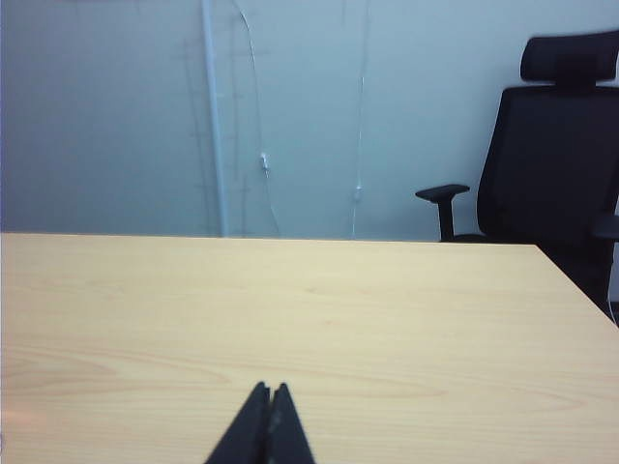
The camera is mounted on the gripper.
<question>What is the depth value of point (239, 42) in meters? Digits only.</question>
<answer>1.75</answer>
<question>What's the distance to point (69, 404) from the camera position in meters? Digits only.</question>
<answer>0.38</answer>
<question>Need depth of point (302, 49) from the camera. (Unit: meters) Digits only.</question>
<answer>1.73</answer>
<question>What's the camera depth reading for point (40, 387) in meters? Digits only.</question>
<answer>0.40</answer>
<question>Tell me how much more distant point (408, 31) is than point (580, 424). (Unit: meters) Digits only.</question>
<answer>1.32</answer>
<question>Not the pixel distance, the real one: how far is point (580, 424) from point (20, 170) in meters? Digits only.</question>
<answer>2.33</answer>
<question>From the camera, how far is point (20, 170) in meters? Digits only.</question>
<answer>2.02</answer>
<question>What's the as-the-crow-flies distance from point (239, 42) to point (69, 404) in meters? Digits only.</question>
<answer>1.64</answer>
